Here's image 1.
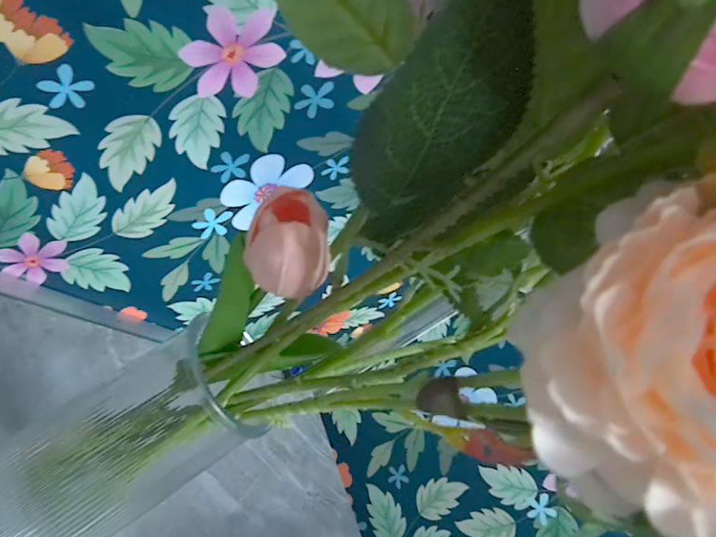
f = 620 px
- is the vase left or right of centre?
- Left
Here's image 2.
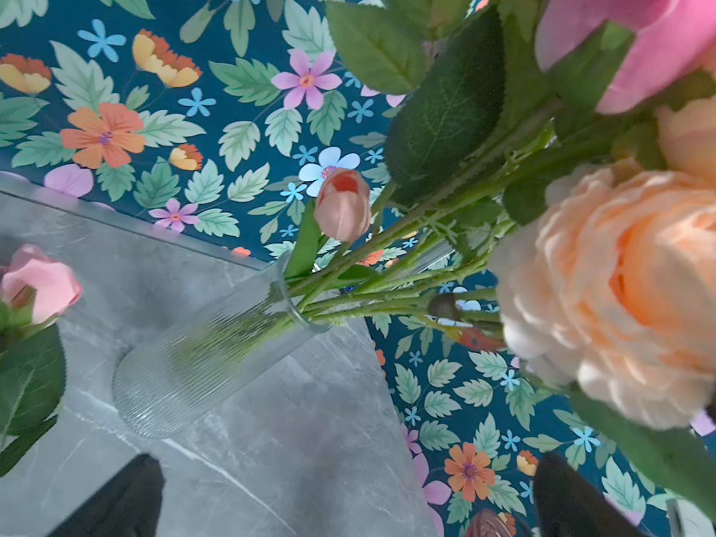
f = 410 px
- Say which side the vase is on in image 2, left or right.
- Left
